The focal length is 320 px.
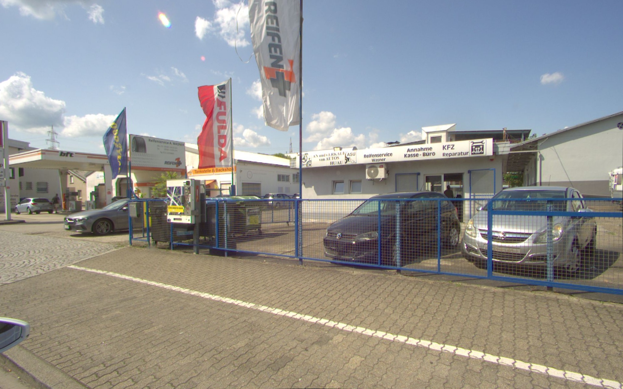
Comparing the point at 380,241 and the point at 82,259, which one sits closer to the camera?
the point at 380,241

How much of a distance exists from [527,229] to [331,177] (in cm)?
1180

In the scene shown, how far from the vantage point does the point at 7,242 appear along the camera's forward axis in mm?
10482

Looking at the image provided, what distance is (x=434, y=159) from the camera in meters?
13.2

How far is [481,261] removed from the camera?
5.60 m

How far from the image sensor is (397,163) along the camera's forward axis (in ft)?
48.2

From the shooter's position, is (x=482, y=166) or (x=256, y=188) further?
(x=256, y=188)

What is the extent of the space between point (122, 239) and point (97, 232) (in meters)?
2.07

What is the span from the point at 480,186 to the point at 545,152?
20096 mm

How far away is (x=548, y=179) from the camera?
27.4 m

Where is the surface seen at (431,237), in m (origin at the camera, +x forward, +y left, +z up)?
(4.93, -1.85, -0.54)

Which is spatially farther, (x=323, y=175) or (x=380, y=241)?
(x=323, y=175)

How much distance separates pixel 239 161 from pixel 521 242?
2715cm

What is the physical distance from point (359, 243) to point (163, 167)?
7.50m

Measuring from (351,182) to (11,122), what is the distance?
71.3 feet

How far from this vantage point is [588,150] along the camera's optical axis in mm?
26024

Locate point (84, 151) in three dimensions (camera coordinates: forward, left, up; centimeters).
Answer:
(2620, 1867, 386)

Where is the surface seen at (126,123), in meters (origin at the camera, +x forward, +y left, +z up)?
(17.16, 10.00, 3.95)

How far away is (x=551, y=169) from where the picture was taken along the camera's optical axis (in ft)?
89.6

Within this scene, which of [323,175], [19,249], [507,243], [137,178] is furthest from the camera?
[137,178]

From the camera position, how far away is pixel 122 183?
138ft

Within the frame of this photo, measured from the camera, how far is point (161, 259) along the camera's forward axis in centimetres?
705

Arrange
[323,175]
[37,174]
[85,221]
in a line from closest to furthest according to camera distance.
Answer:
[85,221], [323,175], [37,174]
